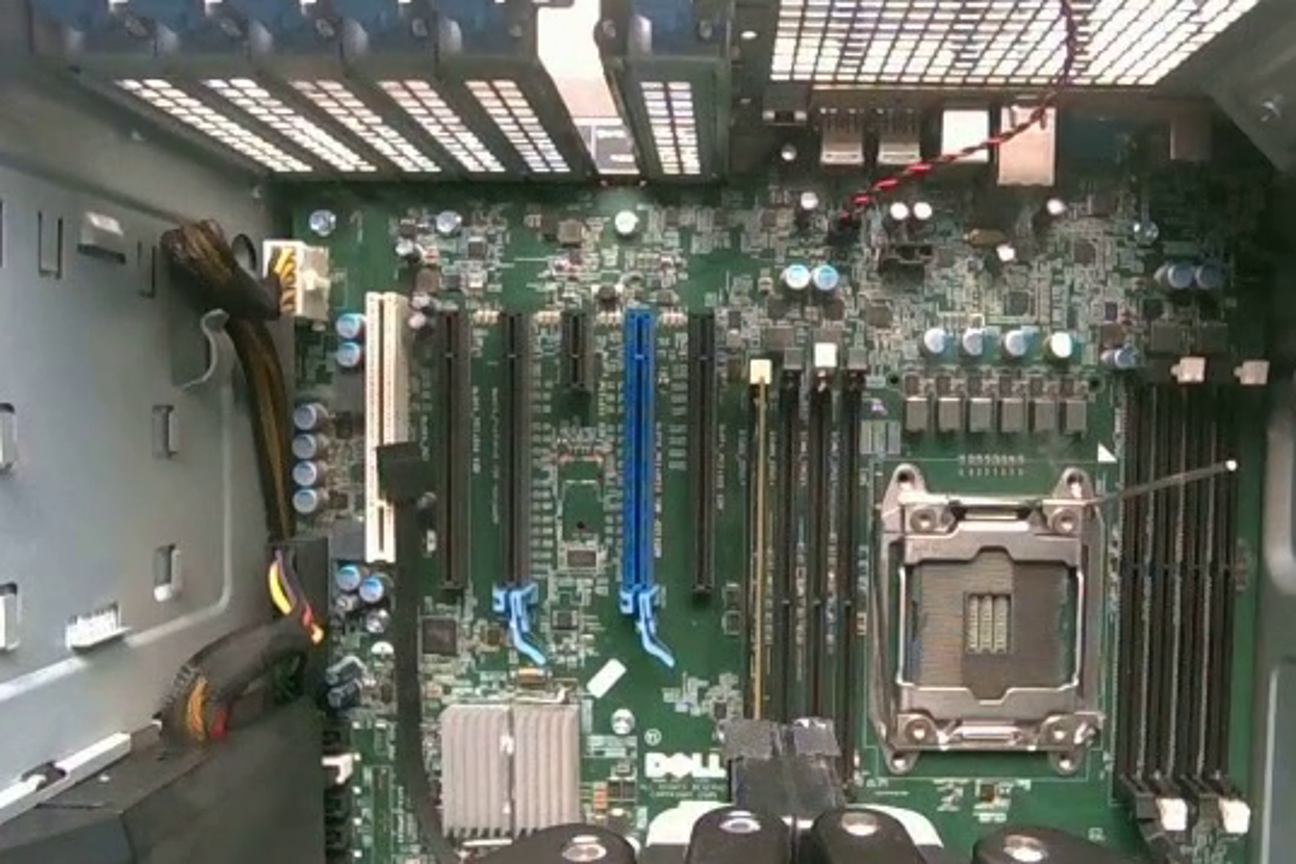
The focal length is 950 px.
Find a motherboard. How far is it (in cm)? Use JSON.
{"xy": [894, 466], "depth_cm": 32.0}
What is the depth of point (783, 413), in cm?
31.5
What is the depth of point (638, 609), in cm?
31.6
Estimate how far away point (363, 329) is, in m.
0.310
